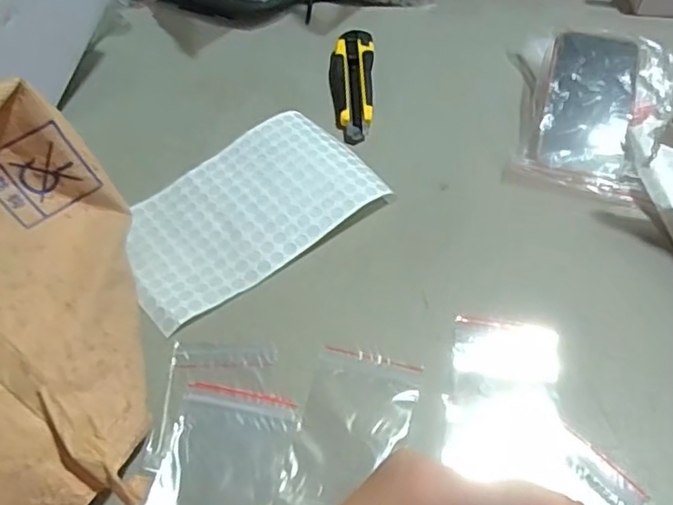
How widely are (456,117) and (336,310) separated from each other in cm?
24.4

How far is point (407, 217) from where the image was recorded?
49.2 cm

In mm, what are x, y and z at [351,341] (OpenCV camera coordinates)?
(10, 61, 414)

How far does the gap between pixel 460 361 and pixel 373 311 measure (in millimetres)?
69

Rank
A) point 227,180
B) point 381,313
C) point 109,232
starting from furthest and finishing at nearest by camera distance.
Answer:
point 227,180 → point 381,313 → point 109,232

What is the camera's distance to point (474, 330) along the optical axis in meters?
0.424

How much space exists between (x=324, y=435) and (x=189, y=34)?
46.6 cm

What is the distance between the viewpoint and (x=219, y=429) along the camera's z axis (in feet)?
1.232

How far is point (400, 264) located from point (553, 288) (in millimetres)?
112

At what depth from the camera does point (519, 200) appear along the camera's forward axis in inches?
19.78

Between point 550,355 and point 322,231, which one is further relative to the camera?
point 322,231

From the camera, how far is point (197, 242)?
46.7 centimetres

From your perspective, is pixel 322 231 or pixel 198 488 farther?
pixel 322 231

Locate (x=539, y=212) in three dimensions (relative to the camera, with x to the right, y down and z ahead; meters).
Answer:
(0.164, -0.033, 0.495)

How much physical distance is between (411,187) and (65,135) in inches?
10.56

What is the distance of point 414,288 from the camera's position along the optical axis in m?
0.451

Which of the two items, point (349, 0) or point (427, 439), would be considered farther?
point (349, 0)

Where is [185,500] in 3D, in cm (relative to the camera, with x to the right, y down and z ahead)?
(-8.6, 14.1, 34.7)

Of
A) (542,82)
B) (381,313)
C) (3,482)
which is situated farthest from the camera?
(542,82)

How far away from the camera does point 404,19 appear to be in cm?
67.9

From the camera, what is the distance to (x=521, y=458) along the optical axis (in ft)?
1.207

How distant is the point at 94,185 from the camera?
390 millimetres

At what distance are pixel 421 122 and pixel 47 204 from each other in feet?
1.074
